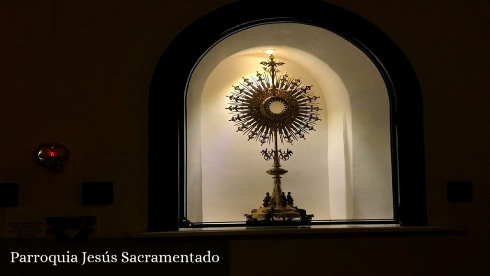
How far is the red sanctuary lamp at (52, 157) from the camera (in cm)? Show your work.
Edges: (35, 156), (69, 156)
Actual size ≈ 14.1 cm
Apparent size = 69 − 35 = 34 px
Focal length ≈ 590 px
Depth = focal length × actual size ÷ apparent size = 590 × 14.1 ÷ 34 = 244.7 cm
